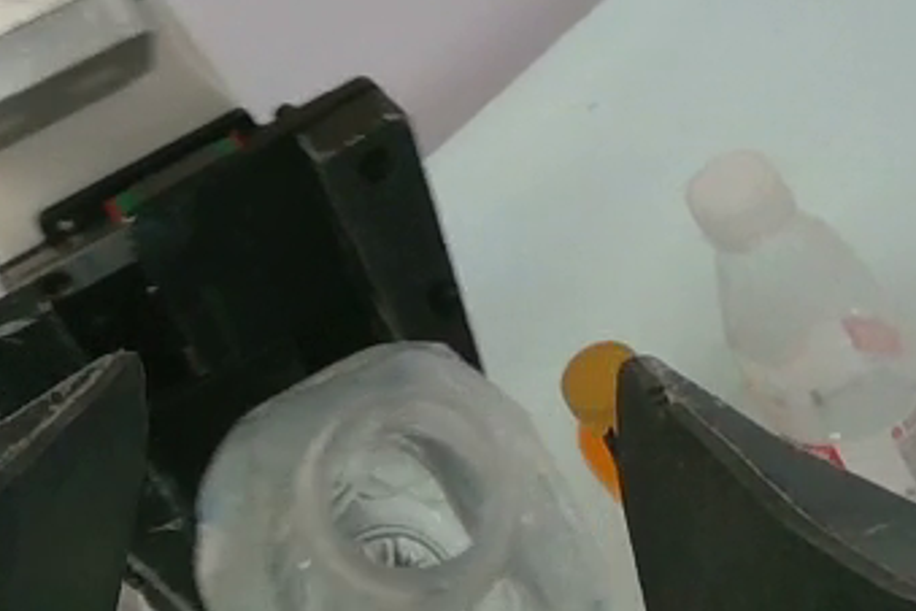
Someone sees this photo reflected in a mirror. Which half, right or left, should they look at to find the bottle near x=836, y=379? -> left
Would a gripper starting at the left edge of the image have less or more risk of hitting the bottle near x=836, y=379 than one at the right edge? -> less
Tearing strips off a print of this image starting at its bottom, which of the bottle near x=836, y=379 or the white cap near x=739, y=196 is torn away first? -> the bottle
